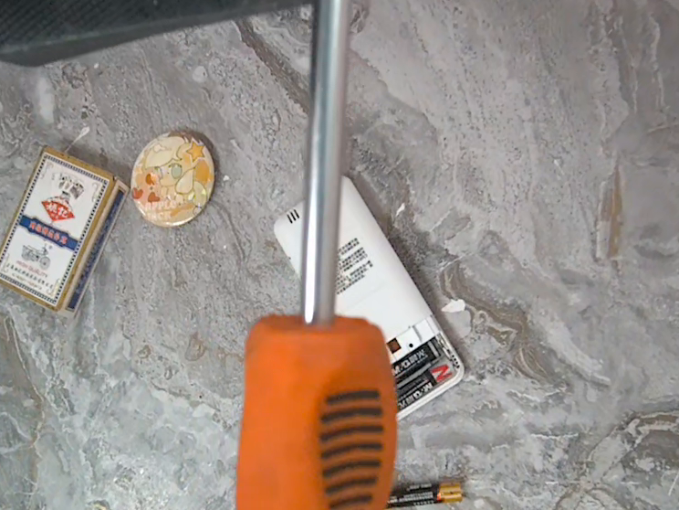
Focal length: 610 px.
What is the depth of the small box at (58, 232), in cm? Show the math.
Real size ≈ 8.7 cm
Endpoints: (30, 297), (88, 164)
Apparent size = sqrt((88 - 30)^2 + (297 - 164)^2) = 145 px
Depth = focal length * real size / apparent size = 610 * 8.7 / 145 = 36.6 cm
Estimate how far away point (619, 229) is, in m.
0.332
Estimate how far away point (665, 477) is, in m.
0.312
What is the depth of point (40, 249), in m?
0.388
